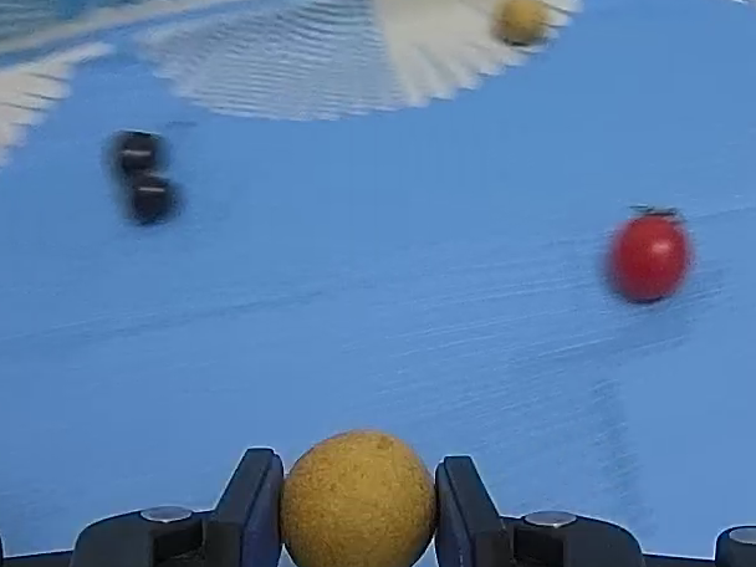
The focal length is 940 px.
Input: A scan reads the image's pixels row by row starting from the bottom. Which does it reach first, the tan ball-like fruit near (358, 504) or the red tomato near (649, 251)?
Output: The tan ball-like fruit
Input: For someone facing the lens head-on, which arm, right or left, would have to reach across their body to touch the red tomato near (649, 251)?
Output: Right
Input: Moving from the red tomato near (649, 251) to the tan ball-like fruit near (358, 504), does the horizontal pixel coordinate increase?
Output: No
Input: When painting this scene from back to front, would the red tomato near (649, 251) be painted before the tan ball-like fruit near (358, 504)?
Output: Yes
